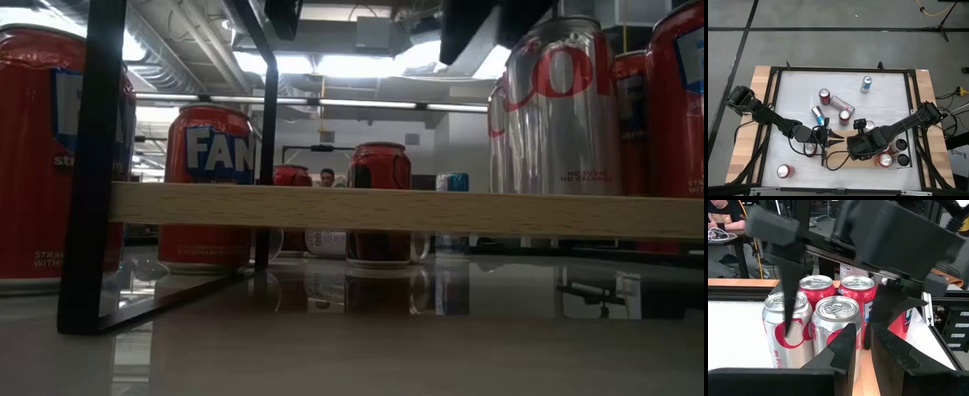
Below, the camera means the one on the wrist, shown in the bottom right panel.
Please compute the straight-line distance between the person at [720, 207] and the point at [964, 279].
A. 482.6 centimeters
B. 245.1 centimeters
B. 245.1 centimeters

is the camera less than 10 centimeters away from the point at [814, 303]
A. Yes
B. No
B. No

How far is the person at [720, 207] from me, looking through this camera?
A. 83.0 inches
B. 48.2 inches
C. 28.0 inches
A. 83.0 inches

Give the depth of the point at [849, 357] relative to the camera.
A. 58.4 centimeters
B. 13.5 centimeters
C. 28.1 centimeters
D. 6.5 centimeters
D. 6.5 centimeters

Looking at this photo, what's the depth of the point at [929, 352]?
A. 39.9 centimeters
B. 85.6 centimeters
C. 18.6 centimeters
A. 39.9 centimeters

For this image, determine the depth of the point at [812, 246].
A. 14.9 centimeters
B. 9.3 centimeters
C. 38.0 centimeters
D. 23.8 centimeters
A. 14.9 centimeters

